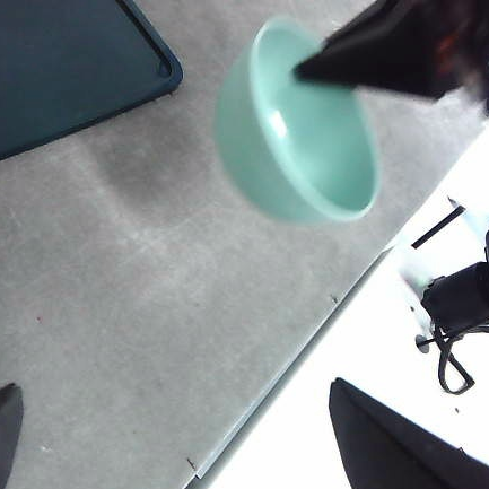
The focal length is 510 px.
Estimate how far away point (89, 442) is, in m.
0.322
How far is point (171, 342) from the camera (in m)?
0.377
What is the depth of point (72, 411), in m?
0.324
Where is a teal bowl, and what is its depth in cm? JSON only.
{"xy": [294, 138], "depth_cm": 37.6}
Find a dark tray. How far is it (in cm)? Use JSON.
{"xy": [2, 78], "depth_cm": 39.4}
